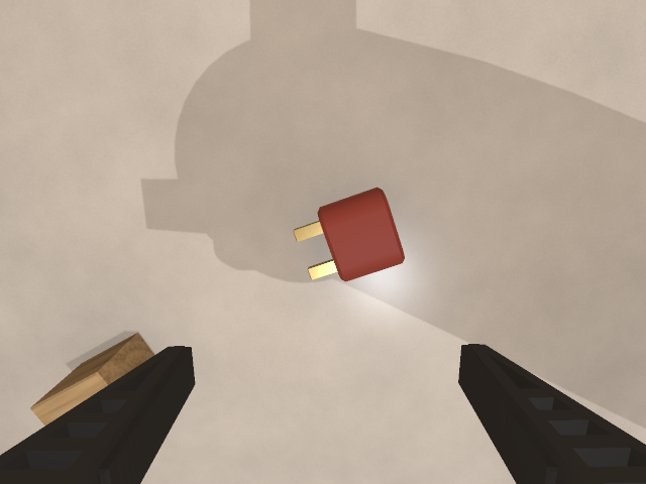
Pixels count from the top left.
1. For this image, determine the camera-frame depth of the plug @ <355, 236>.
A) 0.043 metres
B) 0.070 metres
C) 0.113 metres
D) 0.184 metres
D
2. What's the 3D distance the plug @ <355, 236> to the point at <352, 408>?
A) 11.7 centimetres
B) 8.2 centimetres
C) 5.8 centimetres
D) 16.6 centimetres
A
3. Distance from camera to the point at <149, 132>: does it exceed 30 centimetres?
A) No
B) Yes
A
